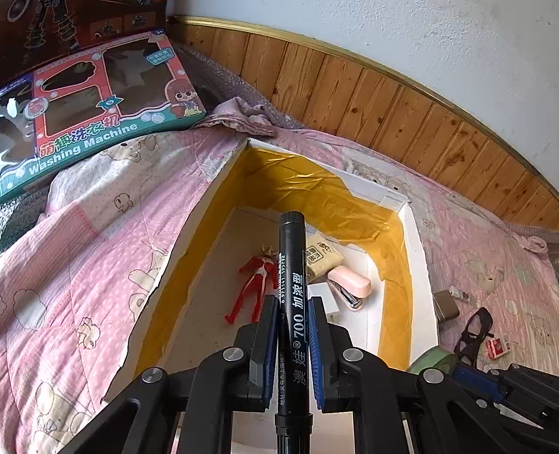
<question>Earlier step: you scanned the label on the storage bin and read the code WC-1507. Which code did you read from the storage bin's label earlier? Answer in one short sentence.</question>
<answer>The code I read was WC-1507.</answer>
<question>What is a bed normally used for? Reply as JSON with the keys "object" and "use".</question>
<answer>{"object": "bed", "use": "sleeping or resting"}</answer>
<question>Roughly how far is the pink stapler at (350, 285) from the black marker at (292, 270) in the actual scene, in m? Just the number.</question>
<answer>0.208</answer>
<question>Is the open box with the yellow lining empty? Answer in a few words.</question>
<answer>No, it has items inside.</answer>
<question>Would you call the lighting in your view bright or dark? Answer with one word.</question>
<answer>Bright</answer>
<question>How far is the pink stapler at (350, 285) from me, looking through this camera, in m? Just the number.</question>
<answer>0.309</answer>
<question>In this picture, how far from the camera is the point at (322, 255), in m? Just the number.</question>
<answer>0.339</answer>
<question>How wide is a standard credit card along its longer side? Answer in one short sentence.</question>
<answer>A standard credit card is about 85.6 millimetres along its longer side.</answer>
